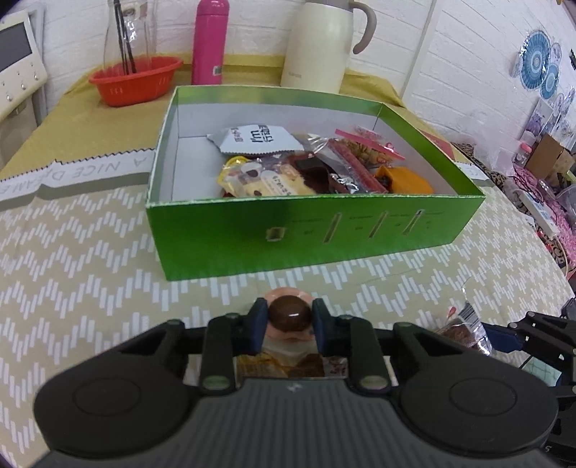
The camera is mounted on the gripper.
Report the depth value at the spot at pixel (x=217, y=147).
0.288 m
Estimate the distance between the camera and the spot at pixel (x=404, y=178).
0.265 m
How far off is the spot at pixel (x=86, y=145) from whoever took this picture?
0.257 m
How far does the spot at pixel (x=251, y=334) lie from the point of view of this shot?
0.097 m
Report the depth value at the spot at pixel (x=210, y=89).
0.258 m
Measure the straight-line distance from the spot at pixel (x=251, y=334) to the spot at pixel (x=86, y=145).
0.345 m
